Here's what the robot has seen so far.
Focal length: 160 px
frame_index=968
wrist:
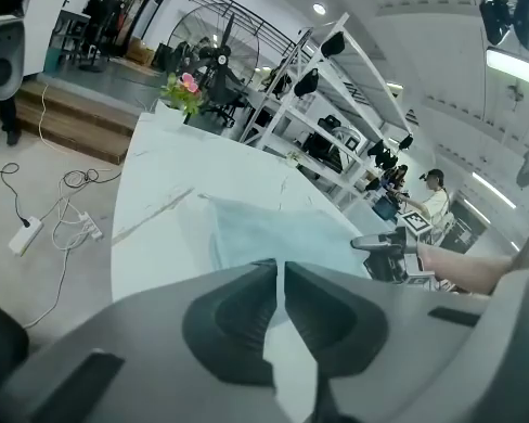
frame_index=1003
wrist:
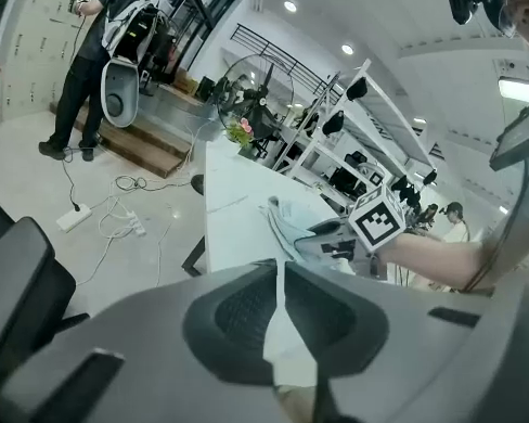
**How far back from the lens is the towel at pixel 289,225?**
43 centimeters

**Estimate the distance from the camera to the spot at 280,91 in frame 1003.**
126 centimeters

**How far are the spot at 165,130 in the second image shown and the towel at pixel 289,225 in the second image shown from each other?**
209 centimeters

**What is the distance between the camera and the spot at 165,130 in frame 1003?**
172 centimeters

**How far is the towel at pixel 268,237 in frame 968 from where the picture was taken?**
31 centimeters

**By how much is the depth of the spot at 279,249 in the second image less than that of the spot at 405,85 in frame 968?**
130 centimeters

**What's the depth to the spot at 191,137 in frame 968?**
44 centimeters

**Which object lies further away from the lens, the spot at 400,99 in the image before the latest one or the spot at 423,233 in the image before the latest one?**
the spot at 400,99 in the image before the latest one

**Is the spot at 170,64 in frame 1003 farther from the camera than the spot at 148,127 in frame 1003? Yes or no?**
yes

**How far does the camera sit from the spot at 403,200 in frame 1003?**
188 centimeters

